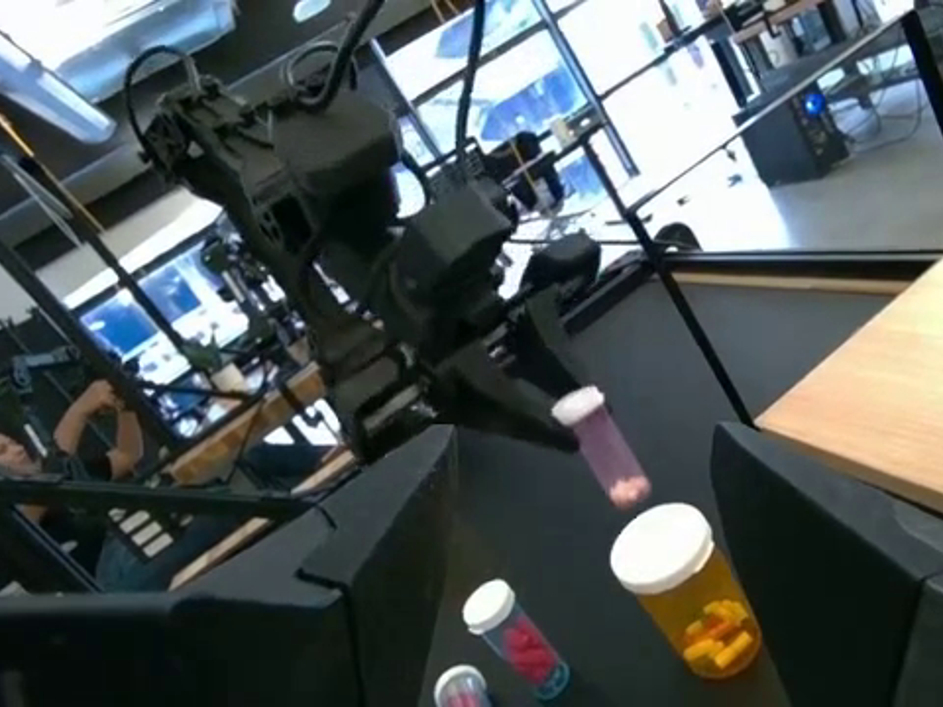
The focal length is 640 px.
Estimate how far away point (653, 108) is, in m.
3.63
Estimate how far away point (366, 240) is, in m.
0.36
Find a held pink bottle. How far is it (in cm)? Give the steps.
Position in the image: (606, 450)
Opposite edges: (570, 394), (642, 499)
Size in the image = √((642 - 570)² + (499 - 394)²) = 127 px
Real size ≈ 6.2 cm
Depth = focal length · real size / size in the image = 640 · 6.2 / 127 = 31.2 cm
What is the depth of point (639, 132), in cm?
367.2
